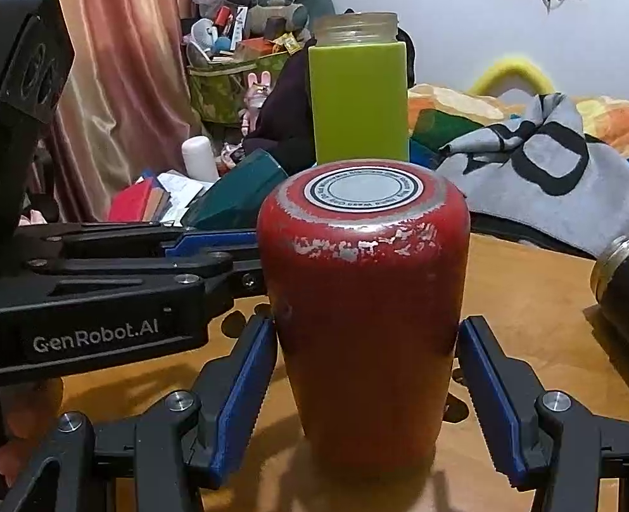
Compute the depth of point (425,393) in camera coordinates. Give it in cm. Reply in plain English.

Looking through the camera, point (425,393) is about 11.4 centimeters away.

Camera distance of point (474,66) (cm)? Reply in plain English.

In camera coordinates, point (474,66) has a depth of 147.7 centimeters.

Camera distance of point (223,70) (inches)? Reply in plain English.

The range from the camera to point (223,70) is 65.5 inches.

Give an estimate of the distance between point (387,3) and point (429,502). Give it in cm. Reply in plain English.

Between point (387,3) and point (429,502), the distance is 188.7 centimeters.

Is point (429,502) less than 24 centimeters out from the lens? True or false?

true

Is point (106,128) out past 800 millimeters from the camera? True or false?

true

